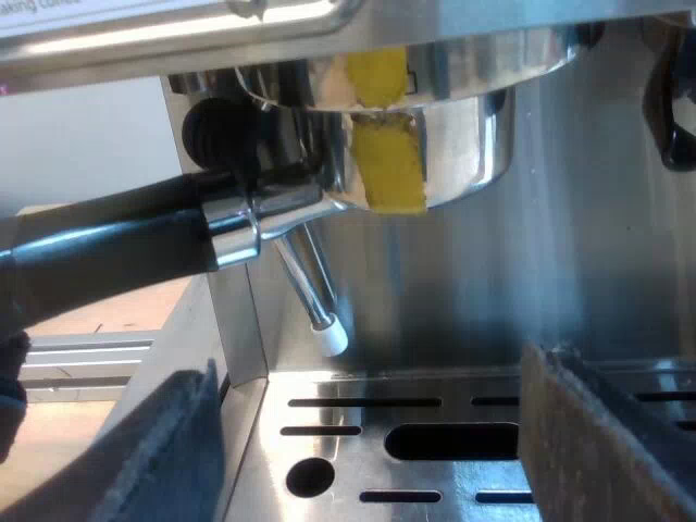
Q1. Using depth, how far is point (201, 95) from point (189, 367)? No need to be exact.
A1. Approximately 15 centimetres.

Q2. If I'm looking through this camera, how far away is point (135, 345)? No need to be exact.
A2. It's roughly 41 centimetres from the lens.

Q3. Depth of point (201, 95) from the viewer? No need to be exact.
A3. 24 centimetres, roughly.

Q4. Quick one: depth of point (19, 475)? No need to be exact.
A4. 36 centimetres or so.

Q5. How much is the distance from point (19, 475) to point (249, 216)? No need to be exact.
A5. Somewhere around 26 centimetres.

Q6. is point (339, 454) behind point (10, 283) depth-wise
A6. Yes

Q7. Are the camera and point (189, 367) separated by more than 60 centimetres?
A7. No

